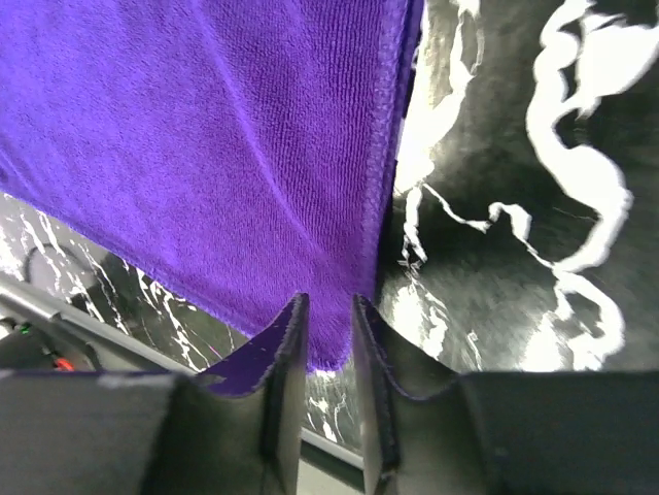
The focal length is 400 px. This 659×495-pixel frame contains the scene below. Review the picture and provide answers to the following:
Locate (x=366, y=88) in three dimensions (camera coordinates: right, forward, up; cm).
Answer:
(0.9, 11.7, 4.8)

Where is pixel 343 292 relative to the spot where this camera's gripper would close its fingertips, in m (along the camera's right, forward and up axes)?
(0.006, 0.012, 0.003)

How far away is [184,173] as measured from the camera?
6.94 inches

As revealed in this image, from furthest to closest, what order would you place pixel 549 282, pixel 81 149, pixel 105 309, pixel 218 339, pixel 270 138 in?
pixel 105 309, pixel 218 339, pixel 81 149, pixel 270 138, pixel 549 282

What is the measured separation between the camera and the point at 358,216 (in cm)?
14.0

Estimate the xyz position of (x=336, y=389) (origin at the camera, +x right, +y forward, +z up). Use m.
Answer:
(0.001, 0.205, -0.070)

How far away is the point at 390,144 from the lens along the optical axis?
0.123 metres

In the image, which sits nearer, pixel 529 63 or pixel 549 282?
pixel 529 63

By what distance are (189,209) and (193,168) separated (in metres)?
0.023

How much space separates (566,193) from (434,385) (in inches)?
2.69

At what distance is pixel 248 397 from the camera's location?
0.209 ft

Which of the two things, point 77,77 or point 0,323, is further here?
point 0,323

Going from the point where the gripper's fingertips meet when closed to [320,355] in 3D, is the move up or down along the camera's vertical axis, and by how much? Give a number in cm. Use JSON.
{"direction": "down", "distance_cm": 2.8}

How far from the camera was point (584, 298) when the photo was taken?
11.6 cm

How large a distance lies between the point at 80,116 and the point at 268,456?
195 millimetres

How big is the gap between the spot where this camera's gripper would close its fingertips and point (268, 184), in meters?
0.051

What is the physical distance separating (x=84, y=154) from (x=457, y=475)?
0.232 meters

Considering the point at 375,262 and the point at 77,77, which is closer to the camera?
the point at 375,262

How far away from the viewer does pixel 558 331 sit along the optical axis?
12.6cm

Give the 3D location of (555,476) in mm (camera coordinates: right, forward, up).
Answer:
(16, 29, -16)

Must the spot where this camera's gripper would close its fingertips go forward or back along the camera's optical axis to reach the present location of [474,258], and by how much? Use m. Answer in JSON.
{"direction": "back", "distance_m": 0.020}

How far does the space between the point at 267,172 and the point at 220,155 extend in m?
0.024

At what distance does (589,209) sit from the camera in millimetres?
104

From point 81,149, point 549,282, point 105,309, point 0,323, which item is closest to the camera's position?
point 549,282

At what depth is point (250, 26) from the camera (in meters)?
0.125

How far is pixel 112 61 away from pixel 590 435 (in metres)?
0.200

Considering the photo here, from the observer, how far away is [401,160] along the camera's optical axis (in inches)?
4.94
